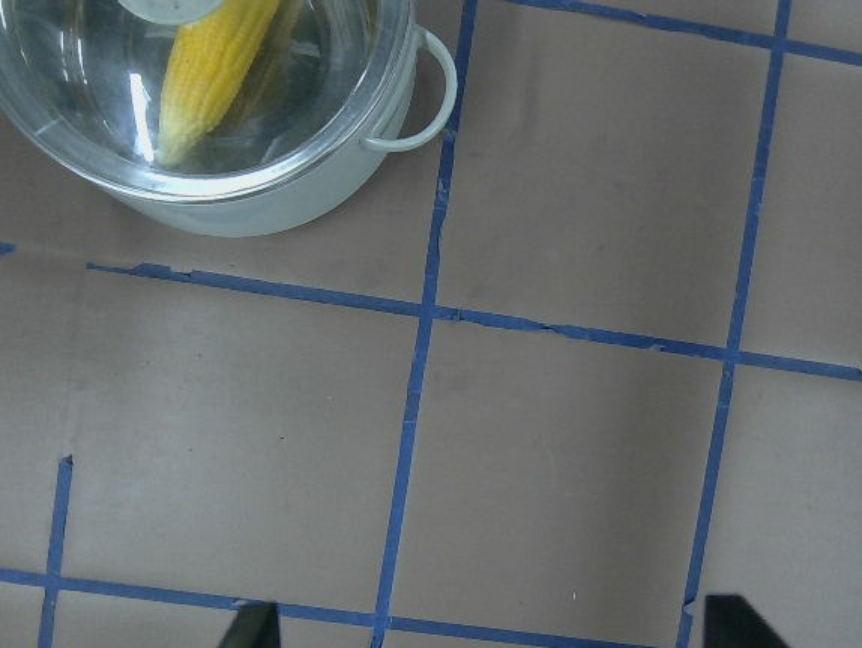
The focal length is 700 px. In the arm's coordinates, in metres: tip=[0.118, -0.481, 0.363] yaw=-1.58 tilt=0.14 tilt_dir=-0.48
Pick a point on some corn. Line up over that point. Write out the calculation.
Corn: at (213, 48)
Where the gripper would land: (424, 442)
Gap right in the image ≈ -0.121 m
Gap up in the image ≈ 0.248 m
Image right, in the arm's axes = (cos(yaw), sin(yaw)) = (cos(-1.58), sin(-1.58)) = (-0.009, -1.000)
Image up, in the arm's axes = (-sin(yaw), cos(yaw)) = (1.000, -0.009)
Move = gap right × image right + gap up × image up = -0.121 × (-0.009, -1.000) + 0.248 × (1.000, -0.009) = (0.249, 0.119) m
Goal = tip + move = (0.118, -0.481) + (0.249, 0.119) = (0.367, -0.362) m
Length of the move = √(0.249² + 0.119²) = 0.276 m
Lined up before the move (within 0.02 m)? 0.276 ≥ 0.02, so no
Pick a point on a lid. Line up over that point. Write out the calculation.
Lid: at (186, 101)
Where the gripper would land: (424, 442)
Gap right in the image ≈ -0.140 m
Gap up in the image ≈ 0.221 m
Image right, in the arm's axes = (cos(yaw), sin(yaw)) = (cos(-1.58), sin(-1.58)) = (-0.009, -1.000)
Image up, in the arm's axes = (-sin(yaw), cos(yaw)) = (1.000, -0.009)
Move = gap right × image right + gap up × image up = -0.140 × (-0.009, -1.000) + 0.221 × (1.000, -0.009) = (0.222, 0.138) m
Goal = tip + move = (0.118, -0.481) + (0.222, 0.138) = (0.340, -0.343) m
Length of the move = √(0.222² + 0.138²) = 0.261 m
Lined up before the move (within 0.02 m)? 0.261 ≥ 0.02, so no
